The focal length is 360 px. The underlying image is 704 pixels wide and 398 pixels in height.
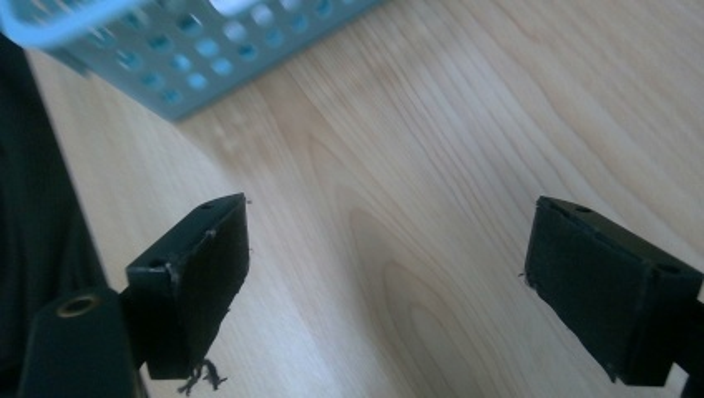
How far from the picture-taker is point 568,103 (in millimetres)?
178

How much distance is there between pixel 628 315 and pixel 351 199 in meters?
0.127

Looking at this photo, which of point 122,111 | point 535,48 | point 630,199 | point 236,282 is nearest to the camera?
point 236,282

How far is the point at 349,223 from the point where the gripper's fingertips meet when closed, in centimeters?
6.5

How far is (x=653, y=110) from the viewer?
0.566ft

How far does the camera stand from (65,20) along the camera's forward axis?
4.82 inches

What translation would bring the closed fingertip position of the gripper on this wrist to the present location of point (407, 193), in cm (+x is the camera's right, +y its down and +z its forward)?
(1.9, -0.9, 6.4)

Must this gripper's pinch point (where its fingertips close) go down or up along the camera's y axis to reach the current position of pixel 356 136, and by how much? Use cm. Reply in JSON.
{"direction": "up", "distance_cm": 3.9}

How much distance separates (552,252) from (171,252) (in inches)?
3.30

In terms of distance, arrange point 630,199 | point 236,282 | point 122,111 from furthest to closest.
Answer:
point 122,111, point 630,199, point 236,282

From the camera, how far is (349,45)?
0.663 feet

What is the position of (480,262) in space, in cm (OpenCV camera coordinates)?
(5.9, 2.9, 16.4)

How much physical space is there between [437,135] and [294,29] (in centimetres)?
9.1

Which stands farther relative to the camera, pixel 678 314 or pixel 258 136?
pixel 258 136

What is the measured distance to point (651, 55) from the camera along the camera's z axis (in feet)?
0.590

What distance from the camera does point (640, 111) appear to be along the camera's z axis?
0.568 ft

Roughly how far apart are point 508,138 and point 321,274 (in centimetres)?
11.3

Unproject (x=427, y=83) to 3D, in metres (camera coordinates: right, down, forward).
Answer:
(0.040, -0.061, 0.190)

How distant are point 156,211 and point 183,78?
0.070 metres

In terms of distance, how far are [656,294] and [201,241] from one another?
0.272ft

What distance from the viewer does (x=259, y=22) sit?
0.556 feet

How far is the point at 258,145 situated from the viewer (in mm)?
193

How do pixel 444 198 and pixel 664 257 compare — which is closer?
pixel 664 257

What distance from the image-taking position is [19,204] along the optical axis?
0.222m

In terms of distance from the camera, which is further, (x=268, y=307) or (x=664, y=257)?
(x=268, y=307)

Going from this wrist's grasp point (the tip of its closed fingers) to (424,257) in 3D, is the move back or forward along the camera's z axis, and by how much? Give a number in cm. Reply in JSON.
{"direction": "forward", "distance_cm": 5.5}

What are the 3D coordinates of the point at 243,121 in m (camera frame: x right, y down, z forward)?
(-0.059, -0.042, 0.198)
